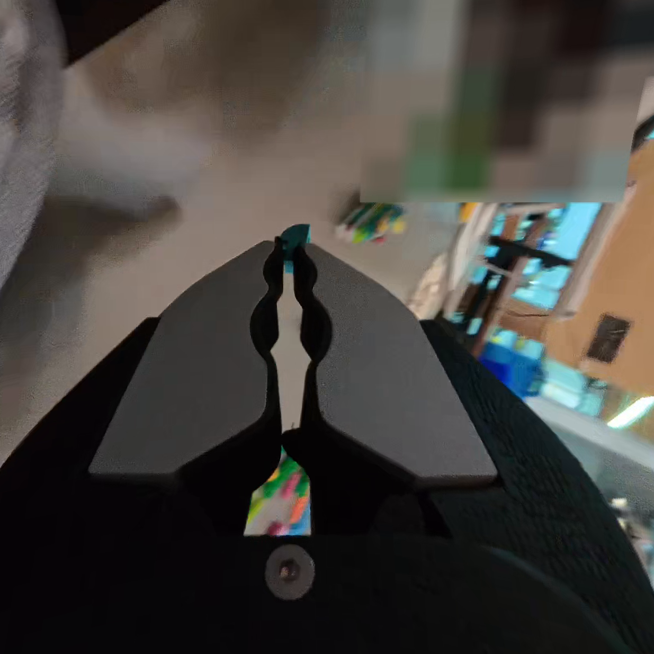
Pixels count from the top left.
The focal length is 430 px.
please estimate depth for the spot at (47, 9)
Relative to the camera, the spot at (47, 9) sits at a depth of 7.2 centimeters.

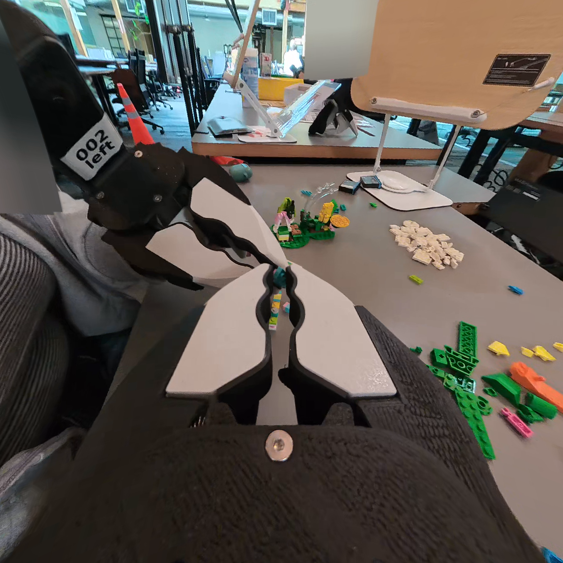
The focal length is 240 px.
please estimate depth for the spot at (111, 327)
Relative to the camera, the spot at (111, 327) sits at a depth of 32.1 centimeters.

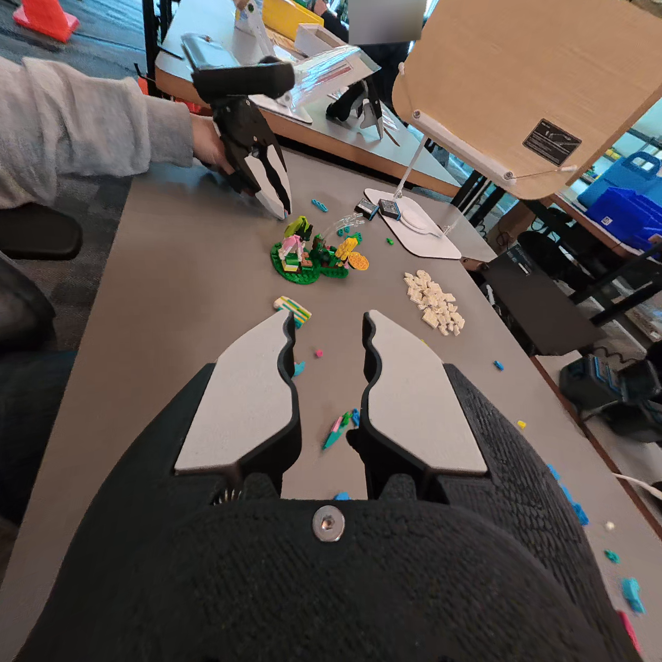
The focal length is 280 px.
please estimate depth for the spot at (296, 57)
Relative to the camera, the spot at (296, 57) sits at a depth of 102.6 centimeters.

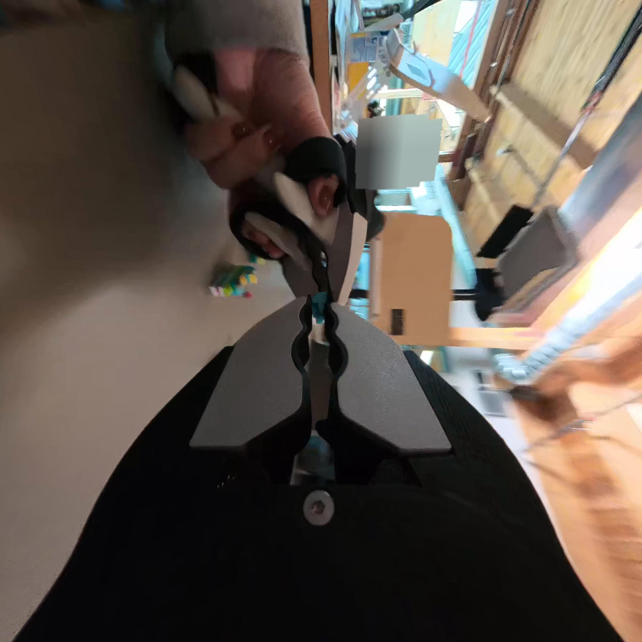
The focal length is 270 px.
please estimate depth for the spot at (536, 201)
Relative to the camera, the spot at (536, 201) sits at a depth of 375.2 centimeters.

